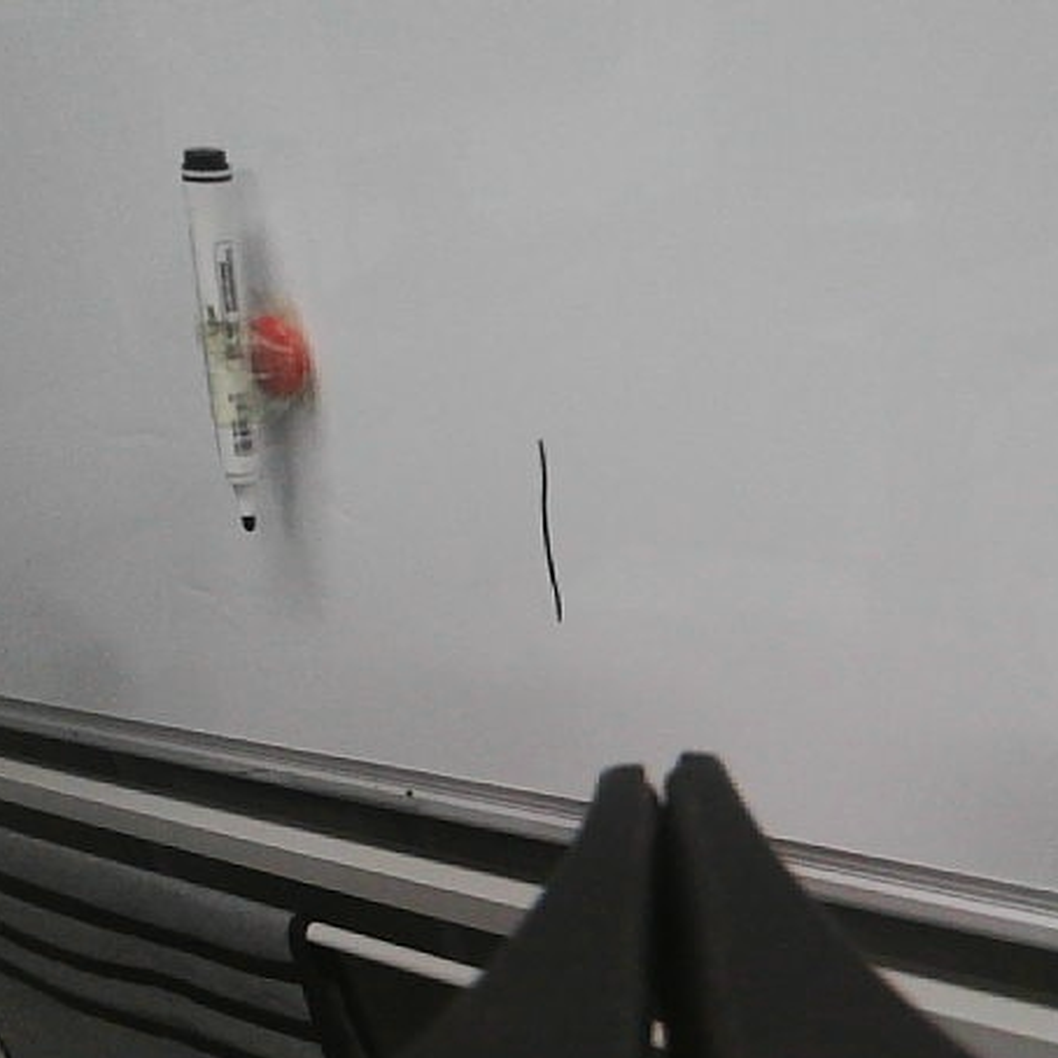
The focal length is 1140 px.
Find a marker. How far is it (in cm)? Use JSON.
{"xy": [208, 187], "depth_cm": 37.4}
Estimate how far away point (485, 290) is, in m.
0.364
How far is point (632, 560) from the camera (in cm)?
37.6
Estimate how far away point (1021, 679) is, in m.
0.324
